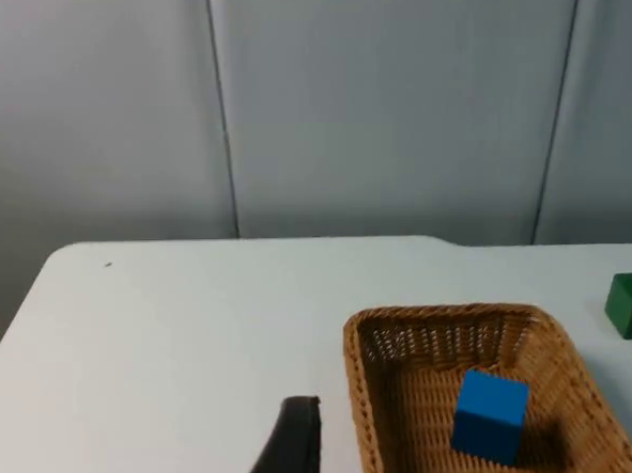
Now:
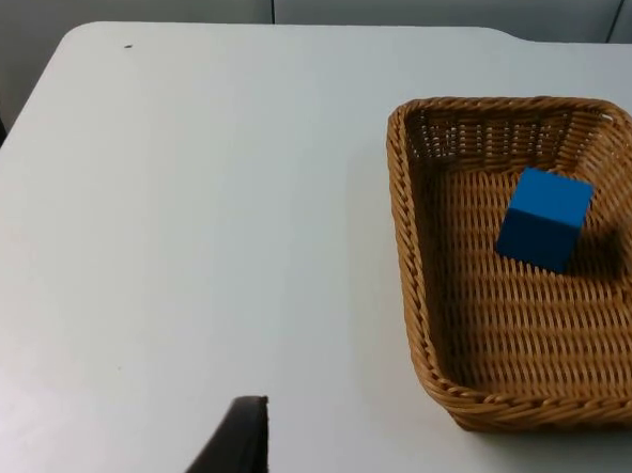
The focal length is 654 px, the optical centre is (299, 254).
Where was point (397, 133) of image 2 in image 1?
[352, 342]
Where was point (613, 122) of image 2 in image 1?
[540, 324]
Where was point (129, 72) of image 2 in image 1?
[108, 289]
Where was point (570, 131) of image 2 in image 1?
[504, 332]
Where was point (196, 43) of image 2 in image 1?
[169, 259]
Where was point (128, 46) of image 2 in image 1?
[108, 264]
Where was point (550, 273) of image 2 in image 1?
[503, 467]
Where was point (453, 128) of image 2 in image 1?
[402, 332]
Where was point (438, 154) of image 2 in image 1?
[392, 355]
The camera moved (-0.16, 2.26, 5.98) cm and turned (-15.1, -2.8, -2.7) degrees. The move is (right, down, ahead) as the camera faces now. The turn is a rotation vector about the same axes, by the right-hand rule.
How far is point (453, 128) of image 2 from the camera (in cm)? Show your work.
Same point in image 1: (402, 332)
Lens distortion: small
With the camera's turn undone = (402, 332) rotated by (15.1, 2.8, 2.7) degrees = (436, 164)
Shift in y = 164 - 128 = 36 px
Pixels from centre = 164 - 254 = -90 px
Depth = (focal length · move down - pixels from centre · move ahead) / shift = (654 · 2.26 - (-90) · 5.98) / 36 = (1478.04 - (-538.2)) / 36 = 2016.24 / 36 = 56.0 cm
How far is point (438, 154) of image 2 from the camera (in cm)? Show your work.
Same point in image 1: (392, 355)
Lens distortion: small
With the camera's turn undone = (392, 355) rotated by (15.1, 2.8, 2.7) degrees = (423, 187)
Shift in y = 187 - 154 = 33 px
Pixels from centre = 187 - 254 = -67 px
Depth = (focal length · move down - pixels from centre · move ahead) / shift = (654 · 2.26 - (-67) · 5.98) / 33 = (1478.04 - (-400.66)) / 33 = 1878.7 / 33 = 56.9 cm
